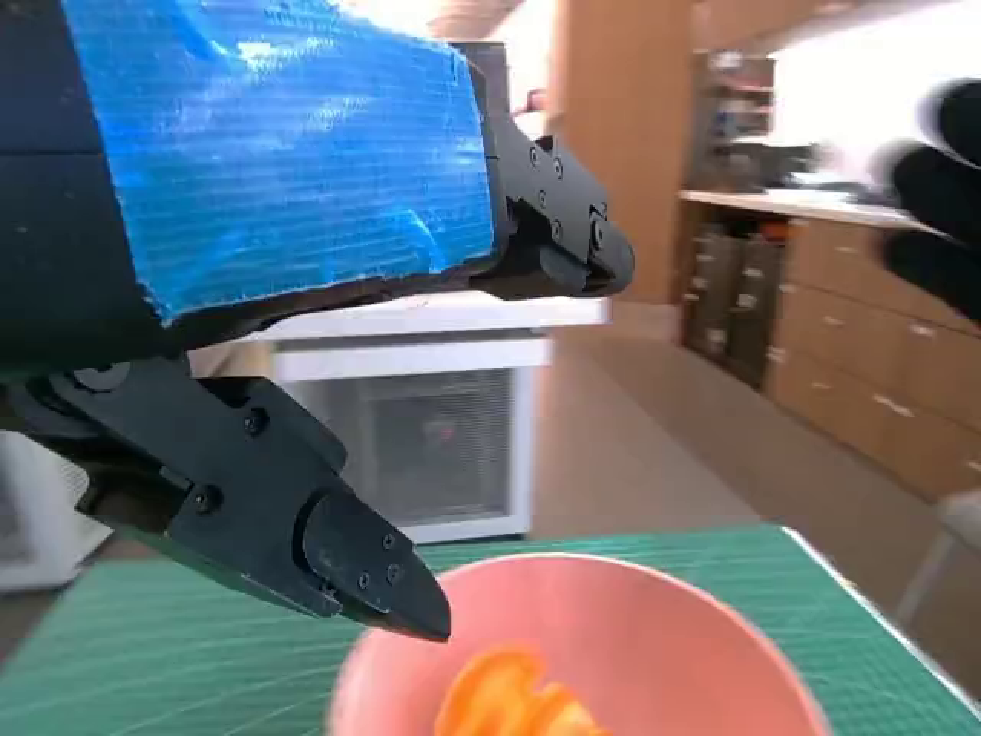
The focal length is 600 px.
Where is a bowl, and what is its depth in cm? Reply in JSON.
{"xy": [659, 658], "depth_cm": 31.8}
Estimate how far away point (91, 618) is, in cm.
41.8
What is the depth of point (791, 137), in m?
2.968
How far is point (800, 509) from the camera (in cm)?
193.2
